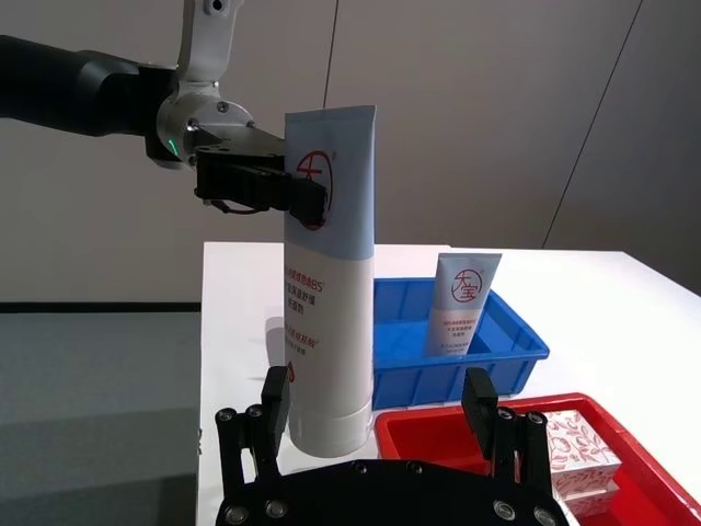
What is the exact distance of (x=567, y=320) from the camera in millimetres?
738

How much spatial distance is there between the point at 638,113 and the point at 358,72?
42.21 inches

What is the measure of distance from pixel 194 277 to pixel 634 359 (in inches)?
53.39

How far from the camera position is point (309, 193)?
20.1cm

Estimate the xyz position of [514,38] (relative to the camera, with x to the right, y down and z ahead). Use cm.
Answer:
(51.8, -72.6, 136.4)

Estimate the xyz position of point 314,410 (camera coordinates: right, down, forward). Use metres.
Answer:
(-0.021, 0.081, 0.241)

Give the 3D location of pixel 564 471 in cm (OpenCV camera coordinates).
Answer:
(17.8, 17.3, 35.7)

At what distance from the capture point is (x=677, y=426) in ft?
1.859

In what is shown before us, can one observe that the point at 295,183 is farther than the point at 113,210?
No

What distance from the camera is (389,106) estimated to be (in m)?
1.401

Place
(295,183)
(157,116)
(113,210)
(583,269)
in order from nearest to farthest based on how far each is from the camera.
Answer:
1. (295,183)
2. (157,116)
3. (583,269)
4. (113,210)

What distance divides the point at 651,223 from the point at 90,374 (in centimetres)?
221.2

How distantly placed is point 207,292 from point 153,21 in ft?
3.093

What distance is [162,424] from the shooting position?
1.165m

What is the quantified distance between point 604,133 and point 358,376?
174.2 cm

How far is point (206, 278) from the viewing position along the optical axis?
2.203 feet

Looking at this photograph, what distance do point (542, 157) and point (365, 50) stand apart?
0.784 meters

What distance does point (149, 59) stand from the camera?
121.8cm

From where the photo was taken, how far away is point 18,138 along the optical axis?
4.006 feet

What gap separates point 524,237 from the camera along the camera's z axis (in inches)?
70.52

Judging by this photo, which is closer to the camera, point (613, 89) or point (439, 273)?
point (439, 273)

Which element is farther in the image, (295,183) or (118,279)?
(118,279)

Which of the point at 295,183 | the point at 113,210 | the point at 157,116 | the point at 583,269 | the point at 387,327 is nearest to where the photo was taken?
the point at 295,183
